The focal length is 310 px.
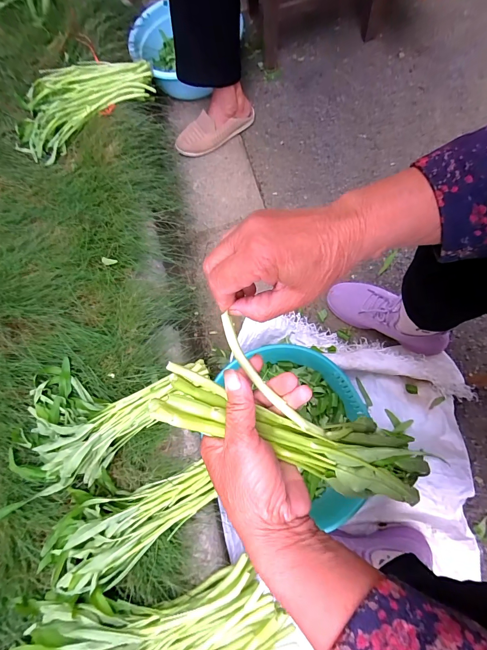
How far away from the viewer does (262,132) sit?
2.864 feet

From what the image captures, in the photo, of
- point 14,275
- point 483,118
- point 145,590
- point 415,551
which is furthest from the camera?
point 483,118

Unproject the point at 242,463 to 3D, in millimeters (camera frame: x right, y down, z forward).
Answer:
(-1, 92, 209)

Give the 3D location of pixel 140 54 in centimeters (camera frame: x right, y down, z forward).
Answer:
(-29.4, -77.1, 89.5)

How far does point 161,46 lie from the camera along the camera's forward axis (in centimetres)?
98.2

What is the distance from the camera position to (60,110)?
79.6 cm

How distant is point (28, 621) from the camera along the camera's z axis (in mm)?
504

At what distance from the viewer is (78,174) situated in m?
0.756

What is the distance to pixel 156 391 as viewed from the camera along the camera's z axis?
0.542 m

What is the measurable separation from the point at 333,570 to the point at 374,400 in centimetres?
50.6

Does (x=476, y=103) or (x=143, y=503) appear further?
(x=476, y=103)

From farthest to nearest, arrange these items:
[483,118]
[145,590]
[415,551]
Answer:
[483,118] → [415,551] → [145,590]

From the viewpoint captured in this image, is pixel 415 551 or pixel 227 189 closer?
pixel 415 551

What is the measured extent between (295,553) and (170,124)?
3.485 feet

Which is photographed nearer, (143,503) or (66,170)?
(143,503)

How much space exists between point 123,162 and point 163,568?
764mm

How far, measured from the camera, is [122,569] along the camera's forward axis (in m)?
0.485

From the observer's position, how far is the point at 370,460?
0.274 metres

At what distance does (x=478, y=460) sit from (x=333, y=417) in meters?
0.284

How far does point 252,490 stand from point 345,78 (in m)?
1.057

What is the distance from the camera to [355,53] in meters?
0.881

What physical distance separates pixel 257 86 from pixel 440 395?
38.05 inches

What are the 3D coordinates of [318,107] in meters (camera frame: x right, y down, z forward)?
(0.205, -0.596, 0.870)
